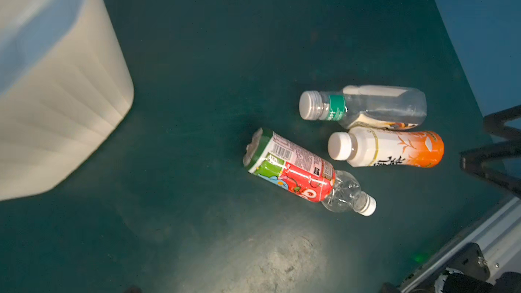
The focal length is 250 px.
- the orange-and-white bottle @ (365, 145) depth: 366 mm
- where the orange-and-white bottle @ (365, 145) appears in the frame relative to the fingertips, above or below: above
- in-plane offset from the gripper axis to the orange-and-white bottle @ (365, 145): 156 mm right / 82 mm down
